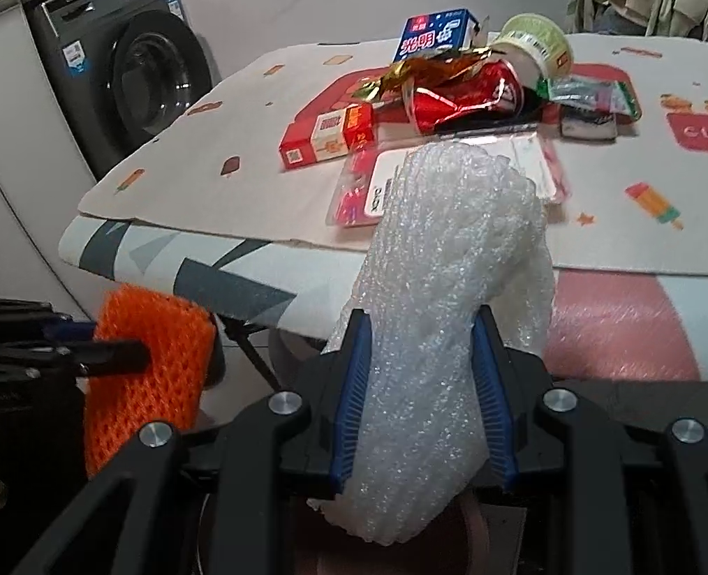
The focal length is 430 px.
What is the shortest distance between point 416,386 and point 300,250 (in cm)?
20.5

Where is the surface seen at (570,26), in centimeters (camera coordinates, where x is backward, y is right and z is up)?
(-95.2, 60.9, 74.0)

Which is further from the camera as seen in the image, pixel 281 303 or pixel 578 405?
pixel 281 303

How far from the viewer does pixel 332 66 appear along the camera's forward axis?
0.60 m

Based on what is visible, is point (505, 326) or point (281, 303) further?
point (281, 303)

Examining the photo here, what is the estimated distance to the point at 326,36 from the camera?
47.71 inches

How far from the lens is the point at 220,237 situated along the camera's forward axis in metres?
0.34

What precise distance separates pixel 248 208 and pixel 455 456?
0.970 feet

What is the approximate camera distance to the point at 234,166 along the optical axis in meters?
0.42

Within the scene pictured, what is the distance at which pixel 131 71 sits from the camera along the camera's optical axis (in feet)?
3.51

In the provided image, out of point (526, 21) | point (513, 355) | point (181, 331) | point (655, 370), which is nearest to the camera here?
point (513, 355)

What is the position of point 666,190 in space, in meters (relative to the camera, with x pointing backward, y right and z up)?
(-0.236, 0.216, 0.061)

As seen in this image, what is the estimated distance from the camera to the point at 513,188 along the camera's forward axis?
0.12 metres

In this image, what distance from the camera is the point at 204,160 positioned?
45.5 cm

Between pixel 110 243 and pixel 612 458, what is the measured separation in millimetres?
452

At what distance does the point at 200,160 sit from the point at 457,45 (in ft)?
1.02

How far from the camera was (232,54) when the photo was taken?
1299 millimetres

